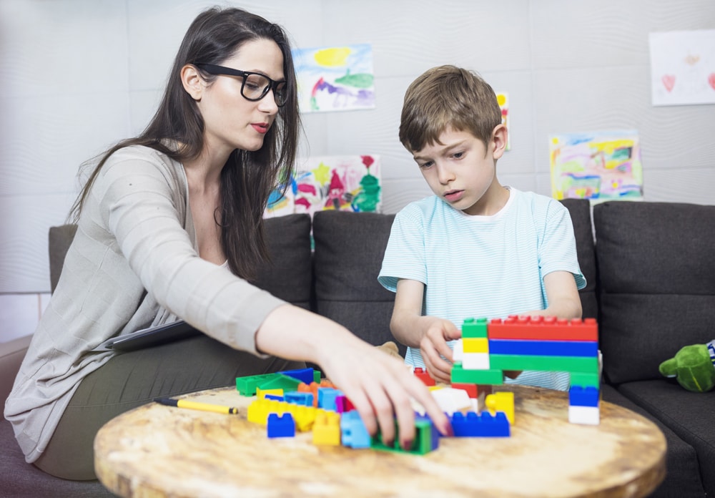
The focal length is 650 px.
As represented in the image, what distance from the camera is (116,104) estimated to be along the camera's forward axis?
260 cm

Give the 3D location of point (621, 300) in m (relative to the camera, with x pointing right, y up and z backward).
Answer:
(0.83, -0.16, -2.04)

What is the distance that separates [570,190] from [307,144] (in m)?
1.00

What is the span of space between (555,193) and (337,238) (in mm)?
887

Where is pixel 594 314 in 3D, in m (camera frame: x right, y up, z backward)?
(0.75, -0.21, -2.07)

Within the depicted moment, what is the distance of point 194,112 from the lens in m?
1.53

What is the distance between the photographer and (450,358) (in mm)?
1029

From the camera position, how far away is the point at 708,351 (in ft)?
5.90

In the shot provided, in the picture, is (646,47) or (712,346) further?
(646,47)

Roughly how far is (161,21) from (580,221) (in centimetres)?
177

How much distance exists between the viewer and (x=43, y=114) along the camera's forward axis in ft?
8.61

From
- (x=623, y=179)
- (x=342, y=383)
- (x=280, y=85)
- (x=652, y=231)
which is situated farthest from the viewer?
(x=623, y=179)

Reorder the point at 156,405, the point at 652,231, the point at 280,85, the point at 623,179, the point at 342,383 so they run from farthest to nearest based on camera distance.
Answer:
the point at 623,179, the point at 652,231, the point at 280,85, the point at 156,405, the point at 342,383

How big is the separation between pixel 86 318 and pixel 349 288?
37.2 inches

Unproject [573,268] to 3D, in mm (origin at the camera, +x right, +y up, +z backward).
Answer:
(480, -44, -1456)

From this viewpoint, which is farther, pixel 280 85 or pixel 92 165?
pixel 92 165

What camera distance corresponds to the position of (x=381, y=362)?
78cm

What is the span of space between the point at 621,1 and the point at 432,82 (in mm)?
1303

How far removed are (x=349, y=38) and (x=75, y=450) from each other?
1804 mm

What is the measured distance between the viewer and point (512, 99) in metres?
2.46

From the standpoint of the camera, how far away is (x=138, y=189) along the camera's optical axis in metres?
1.13

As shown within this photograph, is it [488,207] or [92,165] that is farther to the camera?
[92,165]

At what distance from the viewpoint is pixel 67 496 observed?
127cm
